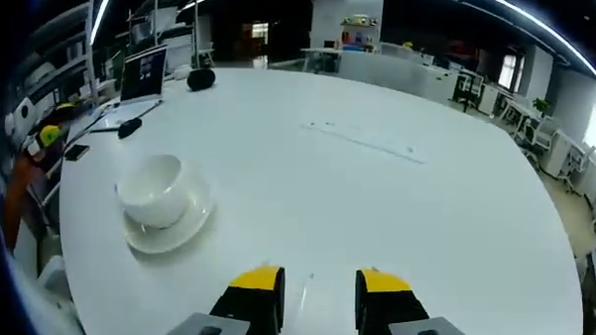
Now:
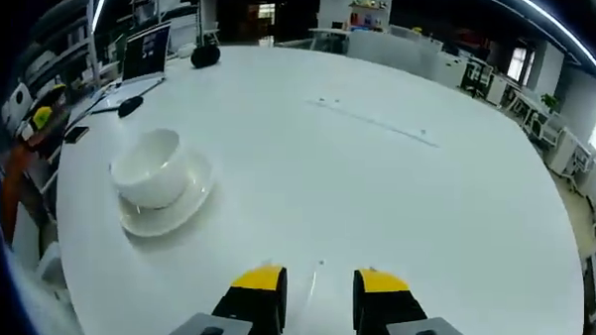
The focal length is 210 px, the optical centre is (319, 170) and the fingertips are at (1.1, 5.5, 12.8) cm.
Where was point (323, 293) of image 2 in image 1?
[314, 305]
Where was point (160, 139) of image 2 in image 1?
[163, 164]
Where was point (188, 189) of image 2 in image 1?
[189, 210]
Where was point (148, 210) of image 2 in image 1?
[153, 229]
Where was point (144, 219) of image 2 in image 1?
[149, 238]
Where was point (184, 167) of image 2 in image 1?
[185, 189]
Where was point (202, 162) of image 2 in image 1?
[201, 183]
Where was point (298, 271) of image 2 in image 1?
[293, 276]
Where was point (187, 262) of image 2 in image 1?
[189, 277]
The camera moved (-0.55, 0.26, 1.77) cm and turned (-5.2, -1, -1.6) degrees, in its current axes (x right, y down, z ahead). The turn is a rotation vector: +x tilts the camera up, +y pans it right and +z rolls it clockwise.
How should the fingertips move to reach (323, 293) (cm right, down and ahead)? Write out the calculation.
Same point in image 1: (314, 305)
Lens distortion: too large to triangulate
Depth by eye ≈ 15.9 cm
Right of the camera ≈ 0.4 cm
Down from the camera ≈ 10.6 cm
From the fingertips = (right, down, depth) - fingertips = (0.4, 10.6, 15.9) - (1.1, 5.5, 12.8) = (-0.7, 5.1, 3.1) cm
Between the fingers? no
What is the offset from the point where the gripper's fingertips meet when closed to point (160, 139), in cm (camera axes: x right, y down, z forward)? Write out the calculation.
Same point in image 1: (163, 164)
Lens distortion: too large to triangulate
Depth by eye ≈ 20.4 cm
Right of the camera ≈ -19.8 cm
Down from the camera ≈ -3.9 cm
From the fingertips = (right, down, depth) - fingertips = (-19.8, -3.9, 20.4) - (1.1, 5.5, 12.8) = (-20.9, -9.4, 7.6) cm
Between the fingers? no
